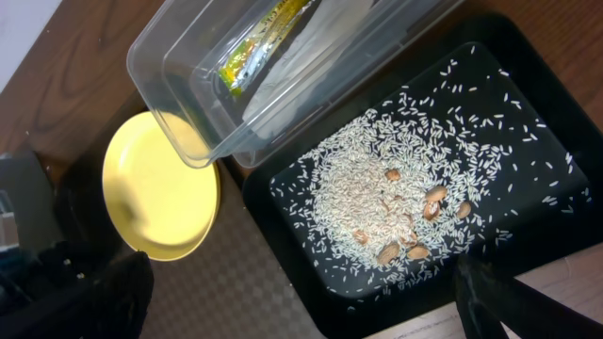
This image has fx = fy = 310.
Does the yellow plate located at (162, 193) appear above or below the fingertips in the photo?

above

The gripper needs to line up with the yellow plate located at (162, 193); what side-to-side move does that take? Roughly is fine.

left by 18 cm

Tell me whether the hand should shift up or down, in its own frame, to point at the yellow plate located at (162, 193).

down

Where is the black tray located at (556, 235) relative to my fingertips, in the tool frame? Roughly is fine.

right by 21 cm, down by 8 cm and forward by 13 cm

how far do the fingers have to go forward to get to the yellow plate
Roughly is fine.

about 27 cm

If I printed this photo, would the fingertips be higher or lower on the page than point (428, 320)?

higher

